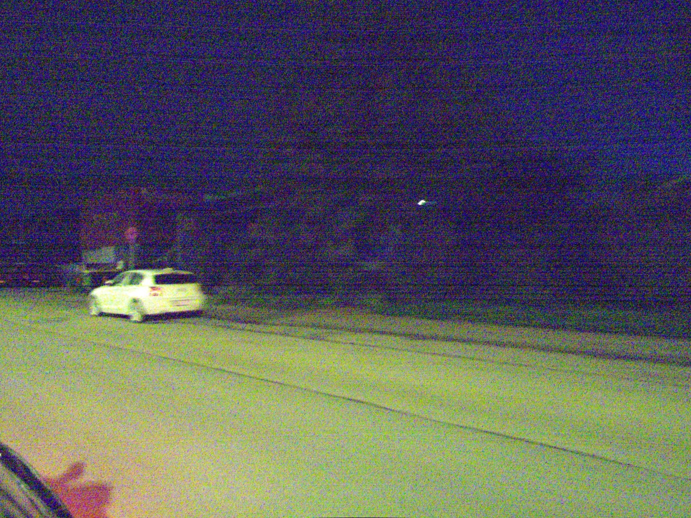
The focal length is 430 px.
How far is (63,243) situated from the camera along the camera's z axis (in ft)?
216

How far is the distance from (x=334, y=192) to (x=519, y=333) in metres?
5.73

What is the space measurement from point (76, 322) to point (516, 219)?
1559 centimetres

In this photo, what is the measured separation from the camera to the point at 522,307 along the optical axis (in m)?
9.13

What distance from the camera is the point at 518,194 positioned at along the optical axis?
18600mm

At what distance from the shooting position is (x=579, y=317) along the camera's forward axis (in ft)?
27.3

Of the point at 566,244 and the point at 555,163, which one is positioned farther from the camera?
the point at 555,163

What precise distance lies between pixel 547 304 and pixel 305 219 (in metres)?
7.60

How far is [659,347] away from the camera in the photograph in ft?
21.2

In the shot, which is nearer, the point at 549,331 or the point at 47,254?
the point at 549,331

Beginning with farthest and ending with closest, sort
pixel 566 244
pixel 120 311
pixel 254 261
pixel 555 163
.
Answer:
pixel 555 163, pixel 254 261, pixel 566 244, pixel 120 311

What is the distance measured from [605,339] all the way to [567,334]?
70cm

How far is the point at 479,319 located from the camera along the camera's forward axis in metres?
9.57

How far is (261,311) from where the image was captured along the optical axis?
45.6ft

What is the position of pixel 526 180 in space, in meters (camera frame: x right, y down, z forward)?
(7.77, -3.26, 18.08)

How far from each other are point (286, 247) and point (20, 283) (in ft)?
128

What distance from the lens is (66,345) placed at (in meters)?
8.72

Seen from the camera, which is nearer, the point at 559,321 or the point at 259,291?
the point at 559,321

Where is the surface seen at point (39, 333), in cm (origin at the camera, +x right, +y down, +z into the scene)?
(-722, 171, 1054)

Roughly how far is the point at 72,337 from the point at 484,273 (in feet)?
40.7

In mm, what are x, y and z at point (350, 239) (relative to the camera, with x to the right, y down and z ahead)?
(169, -635, 14225)

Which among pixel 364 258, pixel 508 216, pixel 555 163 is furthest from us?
pixel 364 258

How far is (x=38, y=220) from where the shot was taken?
237 feet
